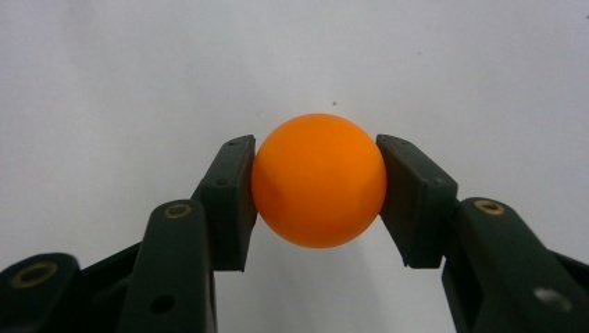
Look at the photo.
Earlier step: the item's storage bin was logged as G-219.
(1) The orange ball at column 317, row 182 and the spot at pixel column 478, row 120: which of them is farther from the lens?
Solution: The spot at pixel column 478, row 120.
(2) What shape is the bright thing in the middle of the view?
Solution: It is round, like a sphere.
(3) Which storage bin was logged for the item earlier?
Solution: The storage bin was logged as G-219.
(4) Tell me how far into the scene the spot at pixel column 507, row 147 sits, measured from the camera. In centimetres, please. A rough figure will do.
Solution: Approximately 17 cm.
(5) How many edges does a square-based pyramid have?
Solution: Eight edges
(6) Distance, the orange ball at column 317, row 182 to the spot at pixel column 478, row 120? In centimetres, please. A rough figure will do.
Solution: Approximately 14 cm.
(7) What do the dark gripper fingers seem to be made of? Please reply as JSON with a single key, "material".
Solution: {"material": "plastic"}
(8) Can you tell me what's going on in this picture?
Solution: A dark two-fingered gripper is holding a smooth orange ball above a plain, pale surface.
